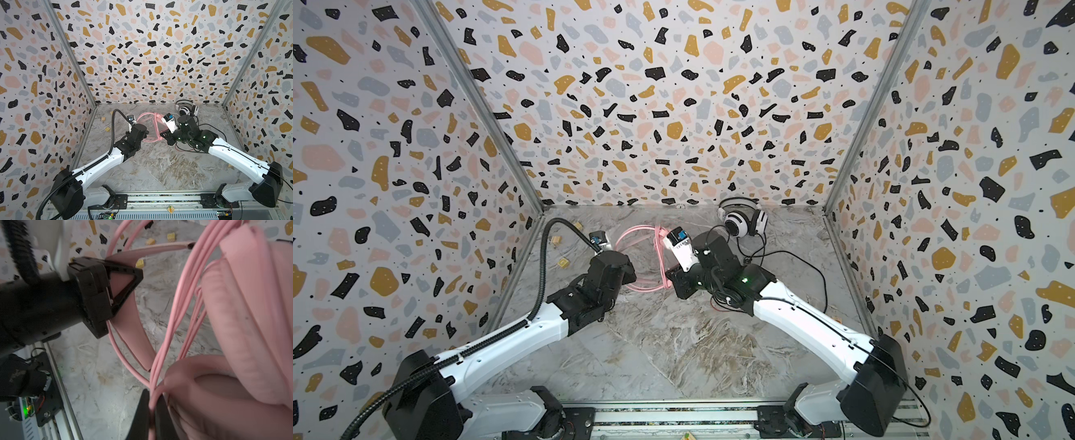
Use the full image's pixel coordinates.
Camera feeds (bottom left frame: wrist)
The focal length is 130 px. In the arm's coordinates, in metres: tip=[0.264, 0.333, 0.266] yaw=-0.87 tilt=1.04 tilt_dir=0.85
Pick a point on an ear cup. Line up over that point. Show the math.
Ear cup: at (274, 324)
Spot straight below the gripper: (177, 403)
Error right in the picture ≈ 0.071 m
Error up in the picture ≈ 0.025 m
Picture right, in the arm's axes = (cos(yaw), sin(yaw)) = (cos(-0.87), sin(-0.87)) = (0.645, -0.764)
Picture up, in the arm's axes = (-sin(yaw), cos(yaw)) = (0.764, 0.645)
Move = error right × picture right + error up × picture up = 0.071 × (0.645, -0.764) + 0.025 × (0.764, 0.645) = (0.065, -0.038) m
New position = tip + move = (0.264, 0.333) + (0.065, -0.038) = (0.329, 0.295) m
Distance to move = √(0.065² + (-0.038)²) = 0.075 m
Lined up before the move (within 0.02 m)? 0.075 ≥ 0.02, so no
